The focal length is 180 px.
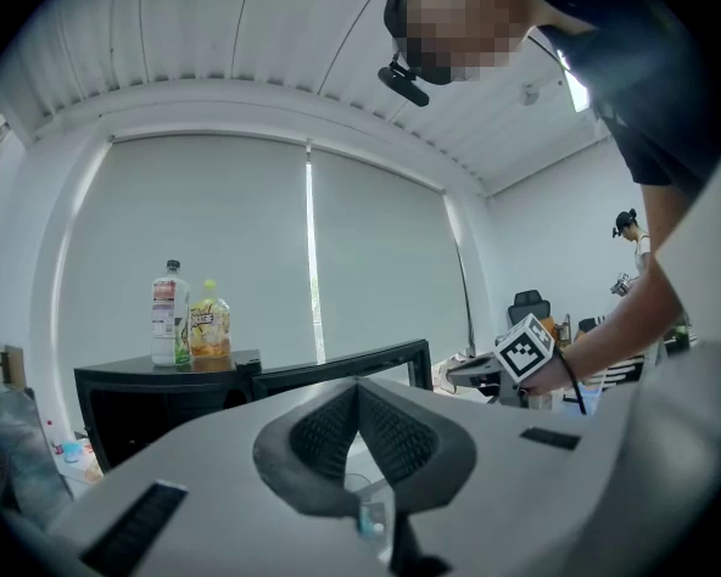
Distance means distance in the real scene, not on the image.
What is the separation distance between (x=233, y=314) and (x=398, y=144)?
2.030 m

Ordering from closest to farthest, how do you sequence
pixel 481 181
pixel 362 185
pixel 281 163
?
pixel 281 163
pixel 362 185
pixel 481 181

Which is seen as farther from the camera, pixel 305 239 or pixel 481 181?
pixel 481 181

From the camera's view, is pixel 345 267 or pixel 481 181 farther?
pixel 481 181

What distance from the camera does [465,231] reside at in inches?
77.99

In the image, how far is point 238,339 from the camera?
0.844 metres

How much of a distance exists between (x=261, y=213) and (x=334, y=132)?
0.991 m

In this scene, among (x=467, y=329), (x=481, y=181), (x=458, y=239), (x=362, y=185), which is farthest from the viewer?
(x=481, y=181)

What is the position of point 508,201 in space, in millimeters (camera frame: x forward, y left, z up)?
(2199, -2218, 1291)

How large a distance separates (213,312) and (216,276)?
0.636 meters

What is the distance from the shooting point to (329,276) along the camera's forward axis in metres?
1.172

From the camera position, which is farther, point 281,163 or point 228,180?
point 281,163

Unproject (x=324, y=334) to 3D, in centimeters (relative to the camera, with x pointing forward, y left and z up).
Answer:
(108.4, 21.7, -27.8)

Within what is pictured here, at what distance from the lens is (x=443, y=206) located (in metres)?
2.100

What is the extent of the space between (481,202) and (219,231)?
3.155 m

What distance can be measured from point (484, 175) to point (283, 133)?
2.748 metres

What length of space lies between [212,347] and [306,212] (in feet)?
3.476

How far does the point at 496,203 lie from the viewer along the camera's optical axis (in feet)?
7.681

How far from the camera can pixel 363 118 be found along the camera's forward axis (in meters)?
1.321

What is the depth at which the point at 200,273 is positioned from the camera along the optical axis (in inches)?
31.42

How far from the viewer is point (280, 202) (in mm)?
1102

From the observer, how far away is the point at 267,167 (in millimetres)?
1094

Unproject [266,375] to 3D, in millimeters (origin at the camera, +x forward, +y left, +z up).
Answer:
(258, 150, -140)
